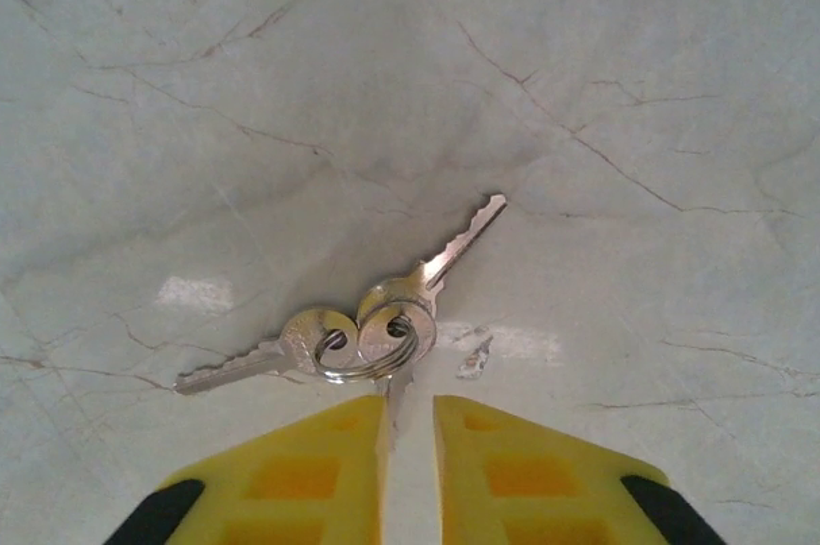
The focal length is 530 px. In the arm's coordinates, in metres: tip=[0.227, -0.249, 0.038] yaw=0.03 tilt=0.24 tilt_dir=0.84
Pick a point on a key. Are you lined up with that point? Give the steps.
Key: pixel (281, 355)
Where the gripper would land: (393, 359)
Gap right in the picture: about -0.024 m
Gap up in the picture: about 0.003 m
Picture right, in the arm's axes = (cos(yaw), sin(yaw)) = (cos(0.03), sin(0.03)) = (1.000, 0.030)
Picture up, in the arm's axes = (-sin(yaw), cos(yaw)) = (-0.030, 1.000)
Move = gap right * picture right + gap up * picture up = -0.024 * (1.000, 0.030) + 0.003 * (-0.030, 1.000) = (-0.024, 0.002) m
Target = tip + move = (0.227, -0.249) + (-0.024, 0.002) = (0.203, -0.247) m
Distance to move = sqrt((-0.024)^2 + 0.002^2) = 0.024 m
Lined up (within 0.02 m)? 0.024 >= 0.02, so no
